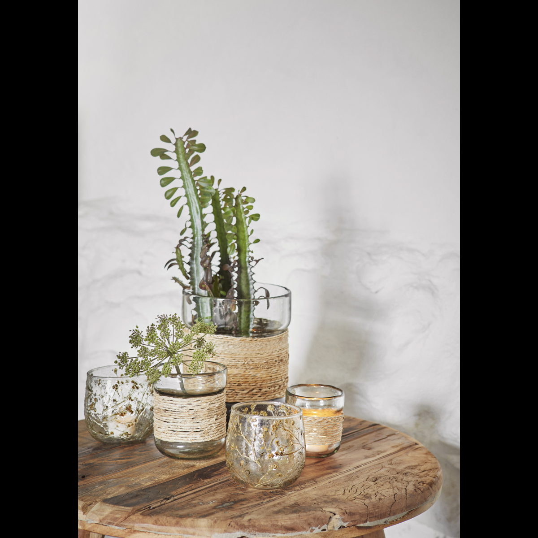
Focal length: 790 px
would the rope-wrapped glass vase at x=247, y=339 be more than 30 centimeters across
No
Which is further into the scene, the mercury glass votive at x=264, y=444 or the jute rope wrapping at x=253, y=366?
Between the mercury glass votive at x=264, y=444 and the jute rope wrapping at x=253, y=366, the one lying at greater depth is the jute rope wrapping.
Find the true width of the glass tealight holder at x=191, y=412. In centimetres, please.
Edge to edge, the glass tealight holder at x=191, y=412 spans 10.2 centimeters.
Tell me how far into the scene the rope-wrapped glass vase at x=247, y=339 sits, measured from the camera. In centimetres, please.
In this image, the depth of the rope-wrapped glass vase at x=247, y=339 is roughly 122.0 centimeters.
